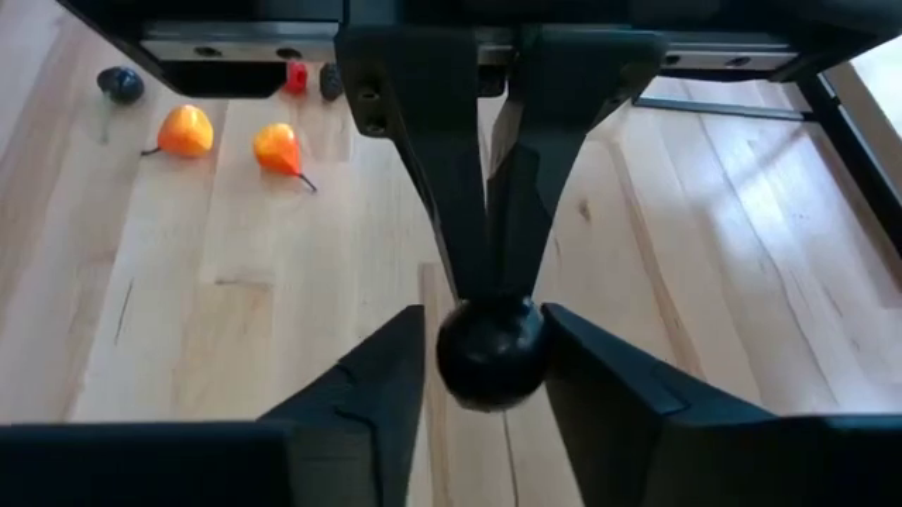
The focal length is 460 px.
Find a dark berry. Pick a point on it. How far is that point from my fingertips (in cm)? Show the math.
Where the fingertips would meet: at (491, 329), depth ≈ 10.9 cm
Dark berry: at (489, 357), depth ≈ 9.3 cm
Forward = object depth - fingertip depth = 9.3 - 10.9 = -1.6 cm
Right of the fingertips ≈ -0.2 cm
Down from the fingertips ≈ 0.3 cm
Total distance = √(forward² + right² + down²) = √((-1.6)² + (-0.2)² + 0.3²) = 1.6 cm
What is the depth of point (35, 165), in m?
0.283
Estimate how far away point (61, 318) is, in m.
0.245
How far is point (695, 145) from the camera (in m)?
0.396
